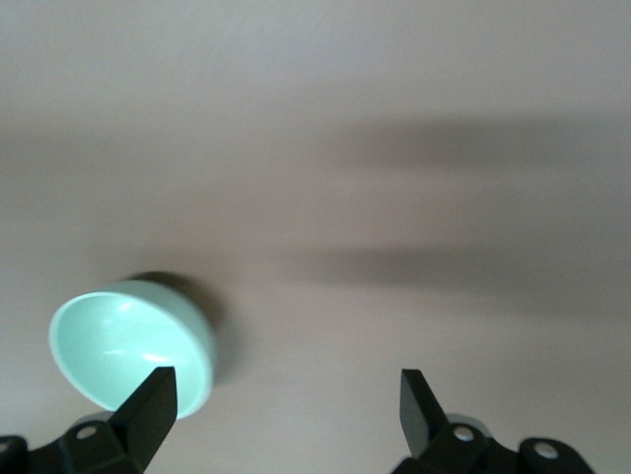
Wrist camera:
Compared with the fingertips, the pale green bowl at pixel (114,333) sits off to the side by 17.9cm left.
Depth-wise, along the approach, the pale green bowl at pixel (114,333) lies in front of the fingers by 19.0cm.
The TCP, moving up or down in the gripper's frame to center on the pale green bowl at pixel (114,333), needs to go 5.2cm down.
